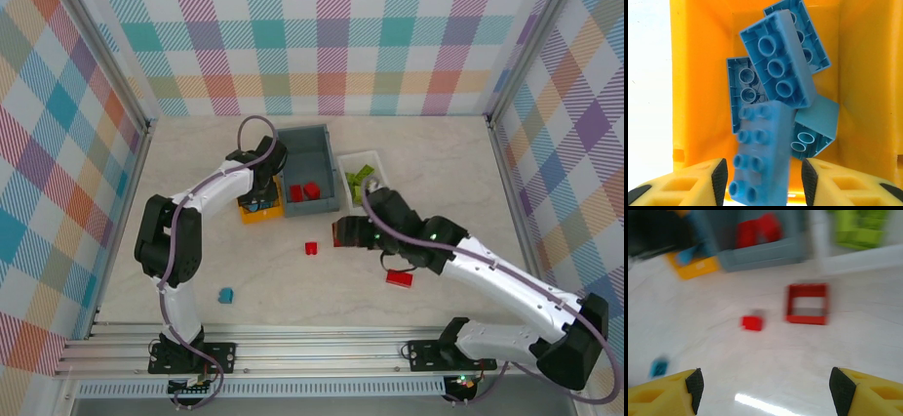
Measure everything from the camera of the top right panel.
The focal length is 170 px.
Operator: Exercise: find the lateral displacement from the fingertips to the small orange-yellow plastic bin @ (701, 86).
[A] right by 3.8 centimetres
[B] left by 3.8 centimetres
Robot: B
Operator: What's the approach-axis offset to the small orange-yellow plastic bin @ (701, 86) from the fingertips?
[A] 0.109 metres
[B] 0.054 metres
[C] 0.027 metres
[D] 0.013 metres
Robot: C
